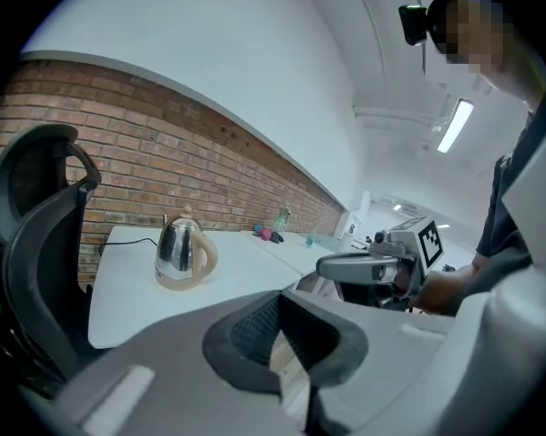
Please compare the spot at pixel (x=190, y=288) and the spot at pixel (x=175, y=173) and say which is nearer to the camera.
the spot at pixel (x=190, y=288)
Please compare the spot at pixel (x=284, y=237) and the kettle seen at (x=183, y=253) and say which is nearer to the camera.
the kettle seen at (x=183, y=253)
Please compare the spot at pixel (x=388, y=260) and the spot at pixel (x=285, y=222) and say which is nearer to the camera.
the spot at pixel (x=388, y=260)
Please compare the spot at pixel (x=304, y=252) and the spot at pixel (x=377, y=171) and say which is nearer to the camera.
the spot at pixel (x=304, y=252)
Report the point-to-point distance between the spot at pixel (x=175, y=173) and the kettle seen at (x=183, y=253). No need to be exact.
503 millimetres
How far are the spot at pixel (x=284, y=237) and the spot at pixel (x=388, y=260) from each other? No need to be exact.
1148 millimetres
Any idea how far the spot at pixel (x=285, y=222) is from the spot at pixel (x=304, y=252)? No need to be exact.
288 millimetres
